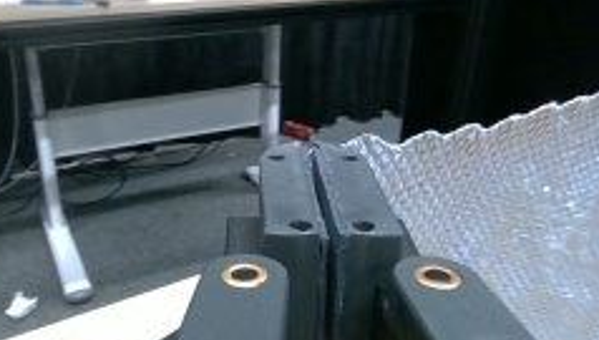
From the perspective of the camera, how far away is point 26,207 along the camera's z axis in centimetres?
172.4

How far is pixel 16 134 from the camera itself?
1.713m

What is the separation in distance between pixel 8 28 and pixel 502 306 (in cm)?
98.7

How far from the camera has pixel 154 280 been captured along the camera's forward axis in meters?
1.450

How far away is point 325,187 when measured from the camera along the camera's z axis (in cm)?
9.3

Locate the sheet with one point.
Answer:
(580, 210)

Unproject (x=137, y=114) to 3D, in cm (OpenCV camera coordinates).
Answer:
(-49.7, -16.9, 163.2)

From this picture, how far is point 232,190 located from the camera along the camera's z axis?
1.918 meters

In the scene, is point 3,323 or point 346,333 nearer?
point 346,333

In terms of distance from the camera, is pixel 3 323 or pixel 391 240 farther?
pixel 3 323

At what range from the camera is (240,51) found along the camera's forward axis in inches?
82.28

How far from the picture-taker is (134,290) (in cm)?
140.9

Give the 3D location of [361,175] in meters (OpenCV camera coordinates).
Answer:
(0.011, 0.001, 0.098)

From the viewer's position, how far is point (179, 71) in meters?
2.017

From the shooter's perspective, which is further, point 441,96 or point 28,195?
point 28,195

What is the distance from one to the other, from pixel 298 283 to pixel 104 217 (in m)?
1.746

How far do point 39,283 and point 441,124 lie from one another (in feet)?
3.948

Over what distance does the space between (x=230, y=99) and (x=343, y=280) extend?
5.721 ft
